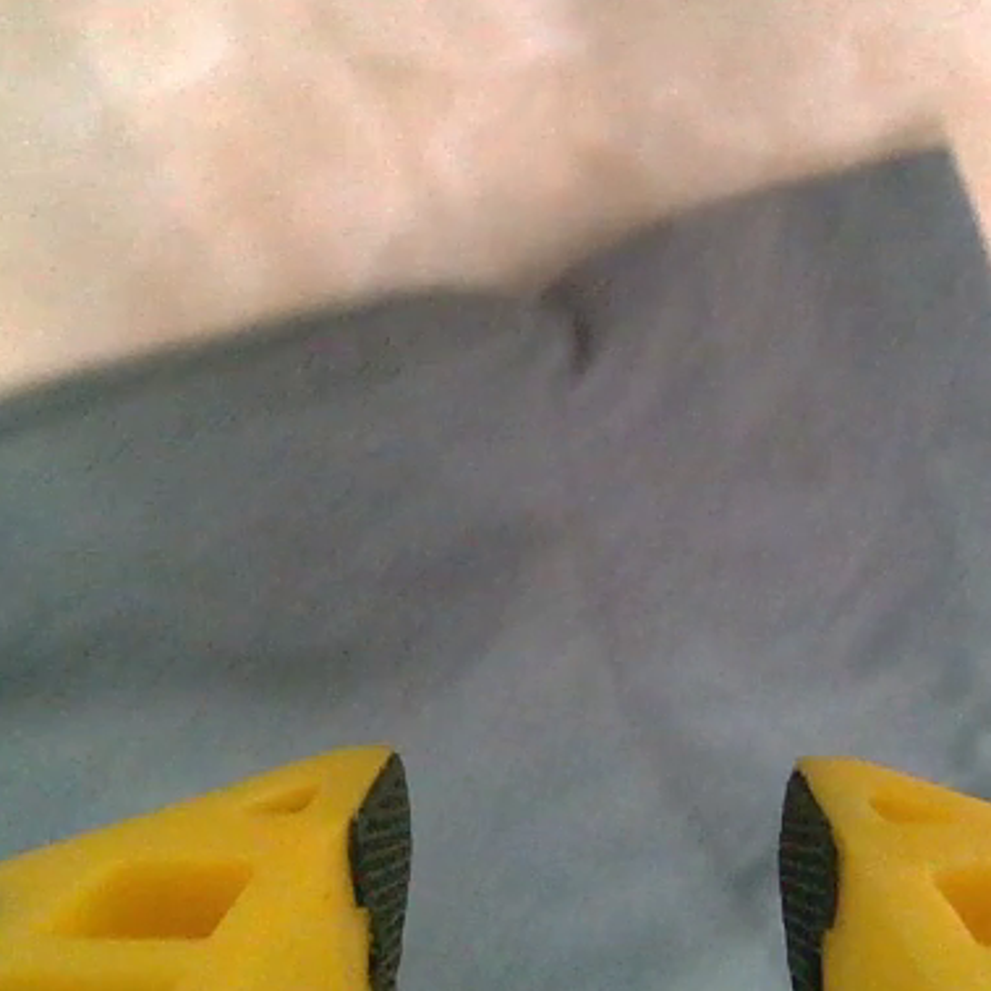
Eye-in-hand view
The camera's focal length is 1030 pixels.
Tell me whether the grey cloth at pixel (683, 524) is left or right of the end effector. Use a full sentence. From the hand's current position, the grey cloth at pixel (683, 524) is to the right.
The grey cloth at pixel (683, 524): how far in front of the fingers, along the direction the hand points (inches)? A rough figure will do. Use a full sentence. Depth-wise, along the approach, the grey cloth at pixel (683, 524) lies in front of the fingers by 3 in.
